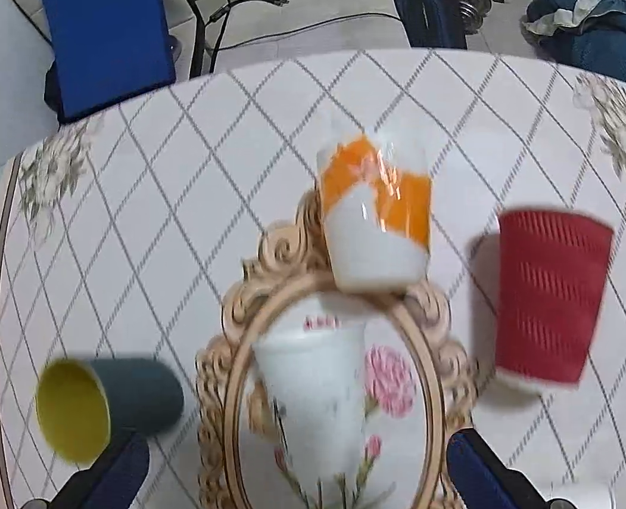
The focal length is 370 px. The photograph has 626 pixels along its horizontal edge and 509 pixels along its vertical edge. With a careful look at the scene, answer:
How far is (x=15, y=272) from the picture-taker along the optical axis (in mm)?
334

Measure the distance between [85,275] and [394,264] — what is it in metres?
0.288

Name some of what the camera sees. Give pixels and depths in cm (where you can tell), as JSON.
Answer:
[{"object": "blue chair", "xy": [102, 15]}, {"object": "red ribbed cup", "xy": [545, 299], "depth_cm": 18.5}, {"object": "orange-and-white cup", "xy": [374, 223], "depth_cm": 20.6}, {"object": "plain white cup", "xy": [313, 402], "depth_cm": 19.3}]

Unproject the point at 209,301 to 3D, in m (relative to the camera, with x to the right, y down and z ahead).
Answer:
(-0.083, 0.036, 0.283)

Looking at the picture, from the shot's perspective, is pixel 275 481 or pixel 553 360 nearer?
pixel 553 360

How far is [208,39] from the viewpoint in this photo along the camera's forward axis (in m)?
0.773

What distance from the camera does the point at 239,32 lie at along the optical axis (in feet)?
2.471

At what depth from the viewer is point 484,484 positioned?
7.9 cm

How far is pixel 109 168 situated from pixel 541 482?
495mm

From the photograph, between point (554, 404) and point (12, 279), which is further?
point (12, 279)

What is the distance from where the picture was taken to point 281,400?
200 mm

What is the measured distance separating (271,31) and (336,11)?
0.517 ft

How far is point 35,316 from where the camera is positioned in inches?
12.34

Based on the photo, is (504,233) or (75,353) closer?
(504,233)

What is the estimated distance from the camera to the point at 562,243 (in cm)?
18.0

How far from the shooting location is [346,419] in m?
0.197

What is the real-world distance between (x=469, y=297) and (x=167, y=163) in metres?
0.286

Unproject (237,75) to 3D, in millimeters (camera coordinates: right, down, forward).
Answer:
(-72, -183, 332)
